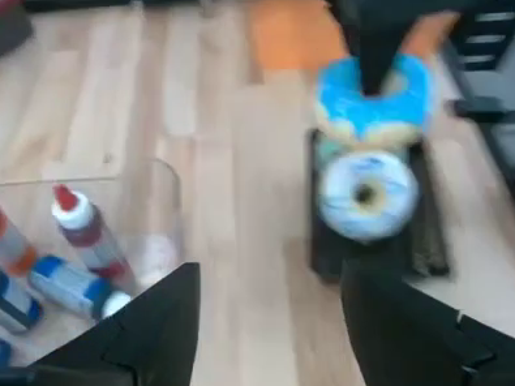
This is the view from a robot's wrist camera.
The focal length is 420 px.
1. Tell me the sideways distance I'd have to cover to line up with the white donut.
10.3 centimetres to the right
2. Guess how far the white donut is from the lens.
Approximately 36.6 centimetres
